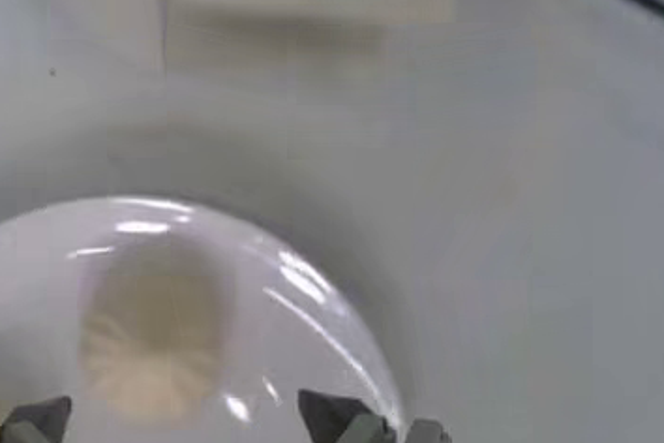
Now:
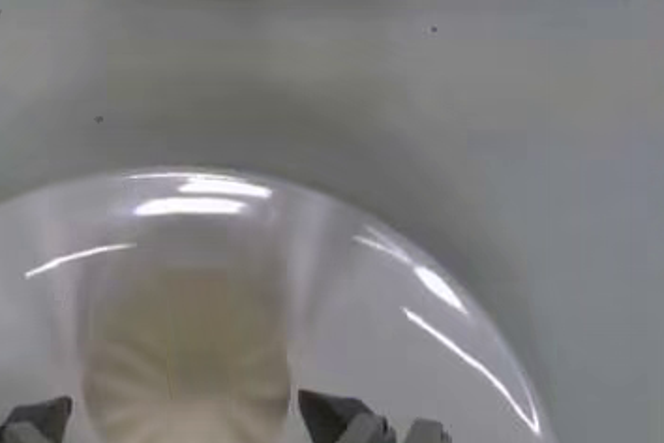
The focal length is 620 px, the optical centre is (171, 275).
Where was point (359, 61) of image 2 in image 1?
[299, 131]
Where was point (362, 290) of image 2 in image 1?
[279, 301]
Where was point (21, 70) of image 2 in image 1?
[48, 115]
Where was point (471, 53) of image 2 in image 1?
[384, 134]
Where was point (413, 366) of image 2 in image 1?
[312, 361]
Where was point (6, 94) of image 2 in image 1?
[35, 132]
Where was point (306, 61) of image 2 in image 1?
[259, 128]
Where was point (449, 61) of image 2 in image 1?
[367, 138]
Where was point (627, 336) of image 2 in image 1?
[478, 356]
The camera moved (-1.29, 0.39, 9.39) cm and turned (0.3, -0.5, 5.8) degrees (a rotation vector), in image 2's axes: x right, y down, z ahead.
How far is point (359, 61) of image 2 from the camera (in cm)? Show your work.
Match in image 1: (299, 131)
Lens distortion: small
Corrected for the turn = (299, 131) rotated by (-0.3, 0.5, -5.8) degrees = (289, 122)
Disparity in x = 289 − 359 = -70 px
Pixels from centre = 289 − 171 = 118 px
Depth = (focal length × move right − pixels from centre × move ahead) ÷ disparity = (620 × (-1.29) − 118 × 9.39) ÷ (-70) = (-799.8 − 1108.02) ÷ (-70) = -1907.82 ÷ (-70) = 27.3 cm
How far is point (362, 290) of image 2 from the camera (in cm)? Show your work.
Match in image 1: (279, 301)
Lens distortion: small
Corrected for the turn = (279, 301) rotated by (-0.3, 0.5, -5.8) degrees = (287, 293)
Disparity in x = 287 − 362 = -75 px
Pixels from centre = 287 − 171 = 116 px
Depth = (focal length × move right − pixels from centre × move ahead) ÷ disparity = (620 × (-1.29) − 116 × 9.39) ÷ (-75) = (-799.8 − 1089.24) ÷ (-75) = -1889.04 ÷ (-75) = 25.2 cm
